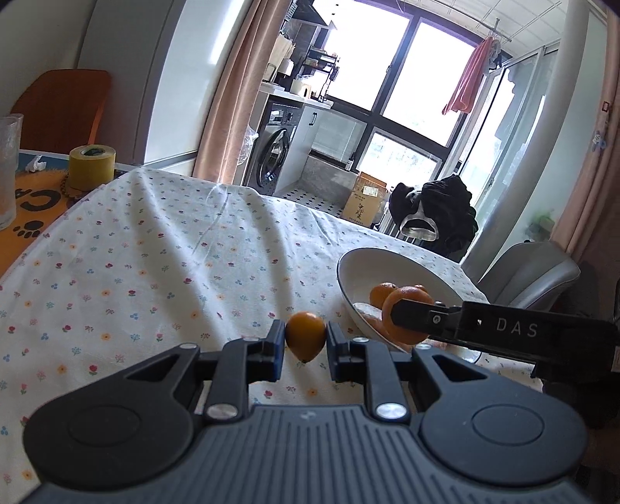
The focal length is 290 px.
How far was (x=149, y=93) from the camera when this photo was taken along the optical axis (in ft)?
2.250

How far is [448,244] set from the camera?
1.172 meters

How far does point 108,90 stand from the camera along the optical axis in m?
0.672

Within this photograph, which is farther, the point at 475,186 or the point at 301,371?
the point at 475,186

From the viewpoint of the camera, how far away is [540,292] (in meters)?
0.752

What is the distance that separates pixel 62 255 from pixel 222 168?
109.2 cm

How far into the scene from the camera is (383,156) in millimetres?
2711

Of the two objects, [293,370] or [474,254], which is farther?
[474,254]

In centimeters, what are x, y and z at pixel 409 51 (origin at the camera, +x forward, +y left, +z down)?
(208.5, -98.0, -197.2)

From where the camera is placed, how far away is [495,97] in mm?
1625

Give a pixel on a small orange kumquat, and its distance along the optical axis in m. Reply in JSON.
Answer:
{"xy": [305, 332], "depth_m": 0.134}

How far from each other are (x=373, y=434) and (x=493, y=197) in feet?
5.576

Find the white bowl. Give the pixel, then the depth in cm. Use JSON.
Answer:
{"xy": [348, 263], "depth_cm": 34.3}

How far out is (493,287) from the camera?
113.8 cm

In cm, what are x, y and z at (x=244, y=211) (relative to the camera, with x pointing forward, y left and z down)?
(43.7, 9.6, -7.3)

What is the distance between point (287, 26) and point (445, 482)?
3.091m

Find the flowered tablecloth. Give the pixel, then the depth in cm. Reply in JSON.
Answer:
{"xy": [154, 252], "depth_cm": 27.3}

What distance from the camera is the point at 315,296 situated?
323mm

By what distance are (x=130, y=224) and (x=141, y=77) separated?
71.1cm

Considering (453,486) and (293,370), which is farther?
(293,370)

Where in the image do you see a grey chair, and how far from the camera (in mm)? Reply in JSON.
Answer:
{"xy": [531, 271], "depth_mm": 945}
